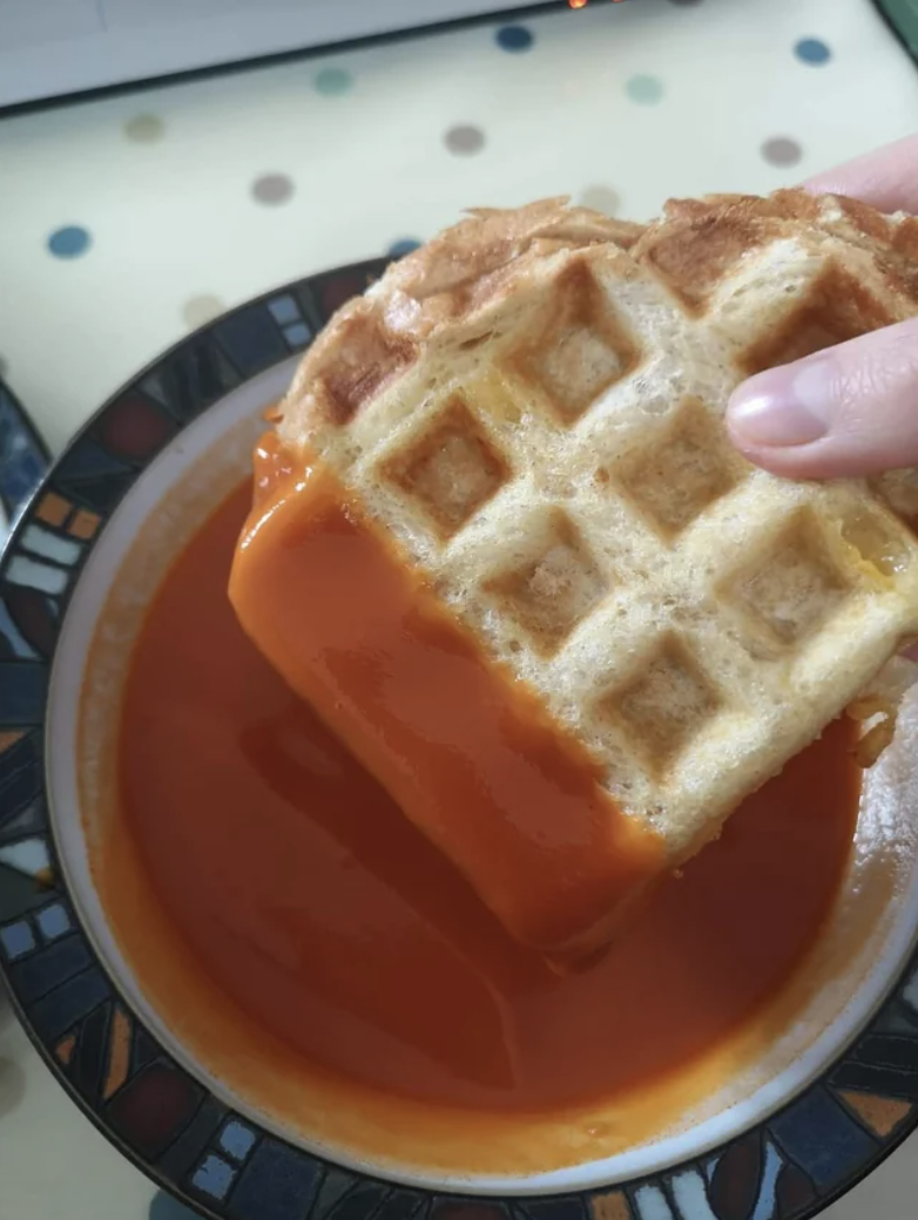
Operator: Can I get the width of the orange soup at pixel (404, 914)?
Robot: That'd be about 12.8 cm.
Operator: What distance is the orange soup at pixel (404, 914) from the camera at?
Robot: Roughly 31.7 cm.
